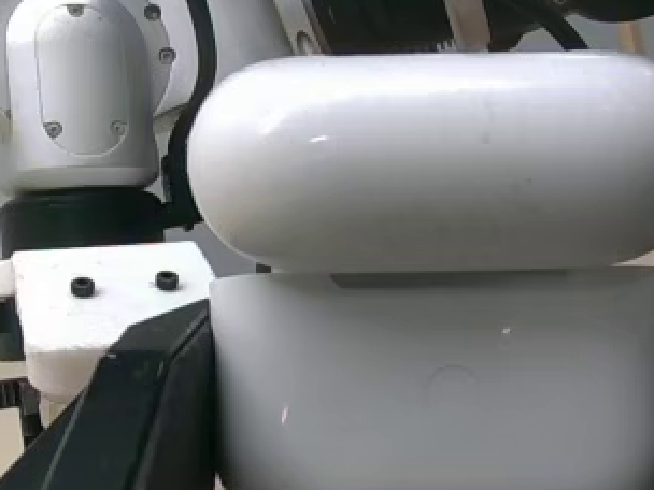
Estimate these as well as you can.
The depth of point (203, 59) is 26 centimetres.
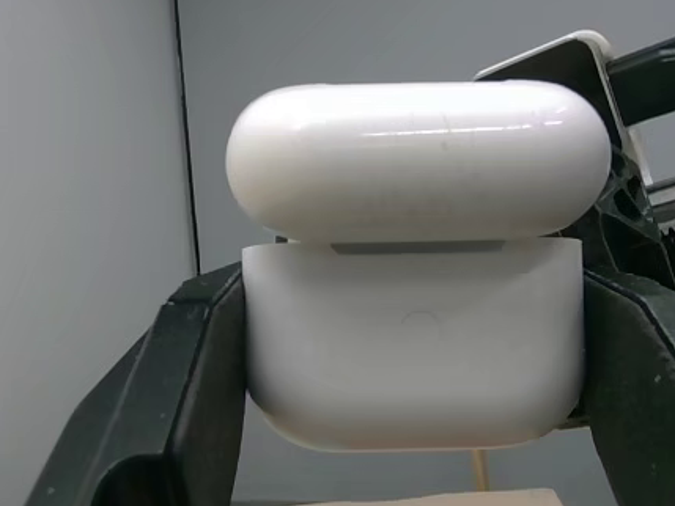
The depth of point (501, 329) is 8 centimetres.
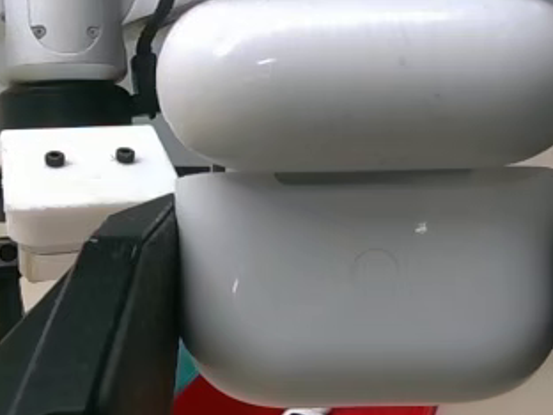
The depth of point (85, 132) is 22 centimetres.
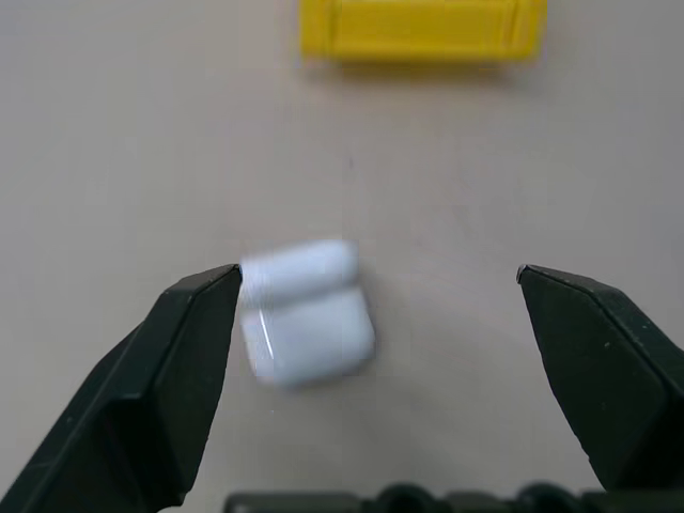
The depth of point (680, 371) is 6 centimetres.
